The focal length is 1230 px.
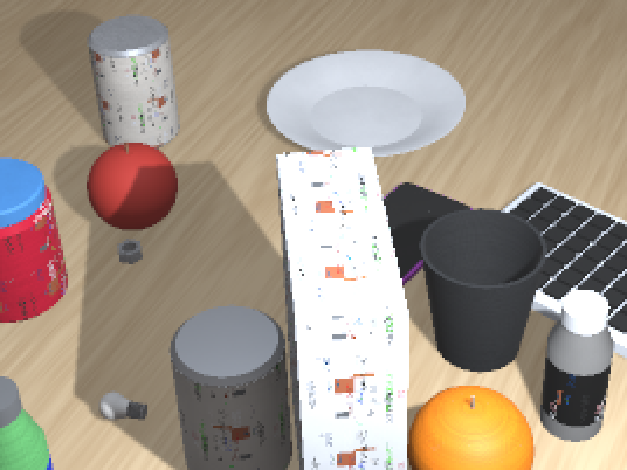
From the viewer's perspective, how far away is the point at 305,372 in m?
0.674

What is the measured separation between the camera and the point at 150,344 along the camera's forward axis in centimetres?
94.7

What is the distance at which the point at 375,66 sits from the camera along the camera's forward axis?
4.042 ft

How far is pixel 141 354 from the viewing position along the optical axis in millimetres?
939

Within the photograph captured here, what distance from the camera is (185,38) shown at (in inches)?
51.91

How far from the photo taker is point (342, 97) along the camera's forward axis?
1.207 m

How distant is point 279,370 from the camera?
2.567 feet
